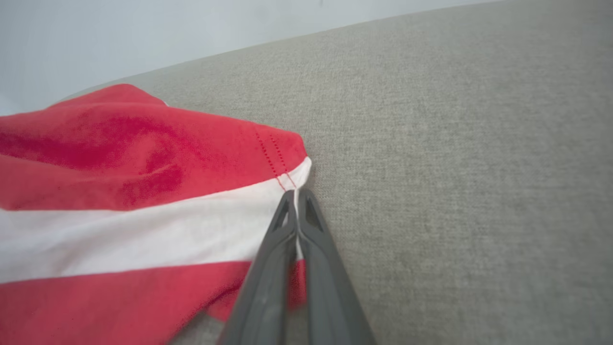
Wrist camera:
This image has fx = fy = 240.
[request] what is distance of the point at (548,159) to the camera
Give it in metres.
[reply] 0.090m
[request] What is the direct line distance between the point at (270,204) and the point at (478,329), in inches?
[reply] 3.2in
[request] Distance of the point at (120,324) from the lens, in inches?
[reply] 3.2in
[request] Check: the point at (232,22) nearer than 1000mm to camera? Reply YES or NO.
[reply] YES
